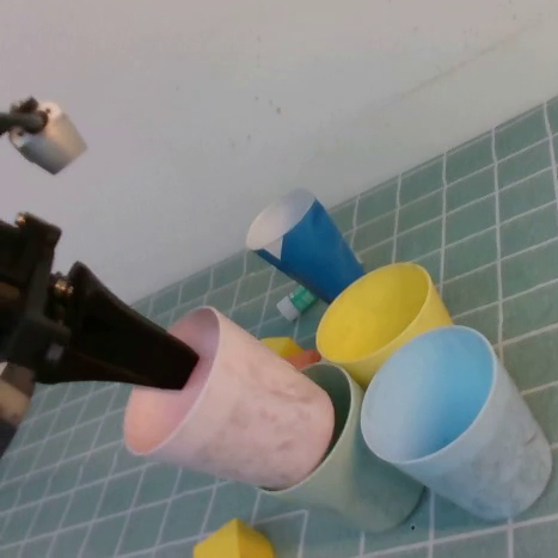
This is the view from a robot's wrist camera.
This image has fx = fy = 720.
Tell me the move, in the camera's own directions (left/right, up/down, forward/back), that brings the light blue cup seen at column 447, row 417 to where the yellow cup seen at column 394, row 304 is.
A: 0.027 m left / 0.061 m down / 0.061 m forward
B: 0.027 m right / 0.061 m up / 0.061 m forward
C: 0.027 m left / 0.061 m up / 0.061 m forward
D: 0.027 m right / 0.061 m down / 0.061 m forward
C
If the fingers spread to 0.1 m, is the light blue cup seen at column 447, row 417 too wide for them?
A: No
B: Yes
A
